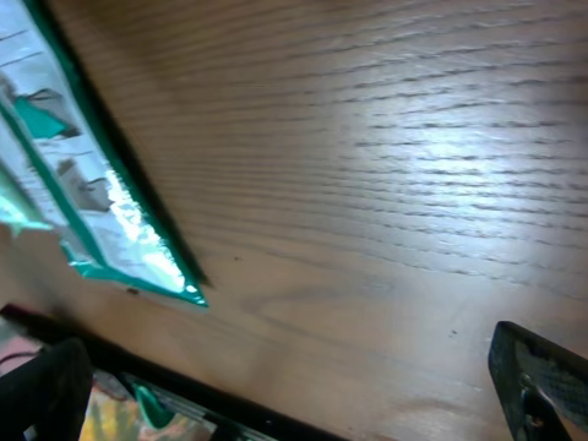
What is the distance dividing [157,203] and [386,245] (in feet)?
0.420

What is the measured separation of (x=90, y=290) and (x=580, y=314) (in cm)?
37.7

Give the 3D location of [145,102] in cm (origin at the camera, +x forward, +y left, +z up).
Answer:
(17.0, 6.5, 5.2)

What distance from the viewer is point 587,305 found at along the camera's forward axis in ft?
0.453

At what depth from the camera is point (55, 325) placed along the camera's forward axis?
0.535 metres

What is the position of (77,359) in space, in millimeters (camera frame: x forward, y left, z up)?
(89, 50, -32)

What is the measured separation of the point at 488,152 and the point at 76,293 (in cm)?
40.7

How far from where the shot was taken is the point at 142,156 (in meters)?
0.196

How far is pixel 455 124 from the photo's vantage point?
0.388 feet

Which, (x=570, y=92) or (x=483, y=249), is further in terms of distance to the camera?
(x=483, y=249)

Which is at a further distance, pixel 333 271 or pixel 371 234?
pixel 333 271

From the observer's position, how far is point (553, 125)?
10.7 centimetres

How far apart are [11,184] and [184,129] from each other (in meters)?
0.177

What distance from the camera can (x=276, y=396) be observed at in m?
0.326

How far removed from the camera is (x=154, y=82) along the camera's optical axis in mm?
161

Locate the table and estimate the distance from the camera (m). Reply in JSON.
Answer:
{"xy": [381, 147], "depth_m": 0.134}

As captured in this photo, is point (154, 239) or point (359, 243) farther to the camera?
point (154, 239)

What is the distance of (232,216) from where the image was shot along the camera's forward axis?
196mm
